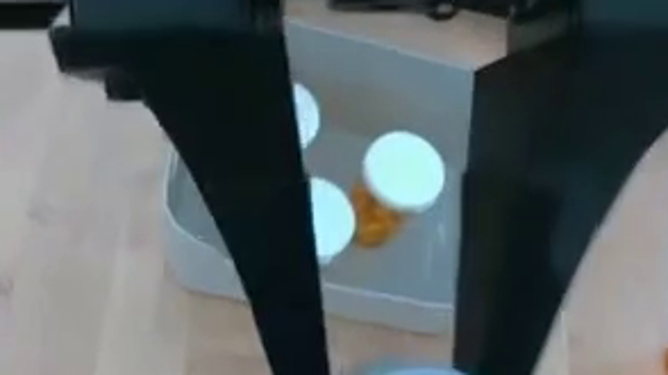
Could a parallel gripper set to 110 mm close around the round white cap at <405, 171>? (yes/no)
yes
